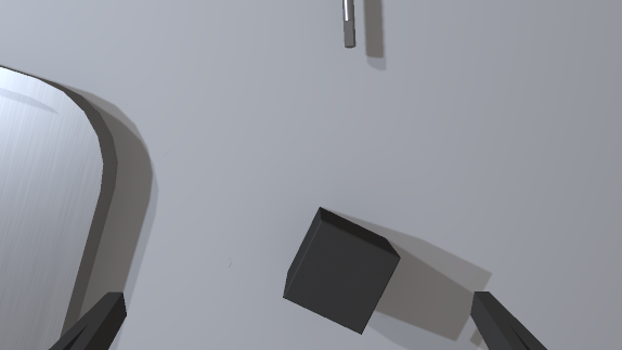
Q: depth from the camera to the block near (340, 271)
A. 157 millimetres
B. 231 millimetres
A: A
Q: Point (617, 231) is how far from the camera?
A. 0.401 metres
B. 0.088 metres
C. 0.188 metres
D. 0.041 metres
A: C
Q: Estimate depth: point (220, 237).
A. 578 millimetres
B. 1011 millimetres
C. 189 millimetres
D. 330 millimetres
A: C
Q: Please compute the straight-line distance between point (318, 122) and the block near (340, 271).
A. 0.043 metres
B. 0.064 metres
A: B
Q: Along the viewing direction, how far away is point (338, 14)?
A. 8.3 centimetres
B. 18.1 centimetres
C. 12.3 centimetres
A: B
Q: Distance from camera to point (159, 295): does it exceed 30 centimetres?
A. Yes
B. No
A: B
